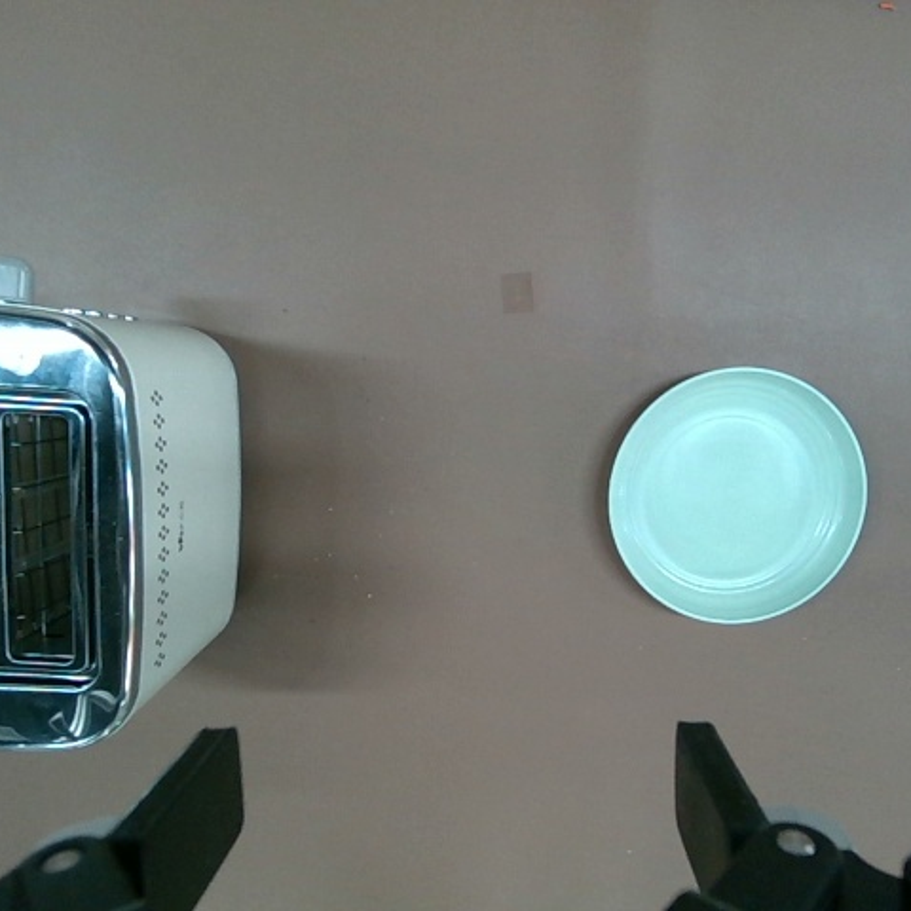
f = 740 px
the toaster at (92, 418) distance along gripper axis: 22.7 centimetres
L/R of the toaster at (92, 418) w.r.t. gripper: Left
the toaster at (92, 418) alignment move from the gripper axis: Left 21.0 centimetres, up 6.6 centimetres
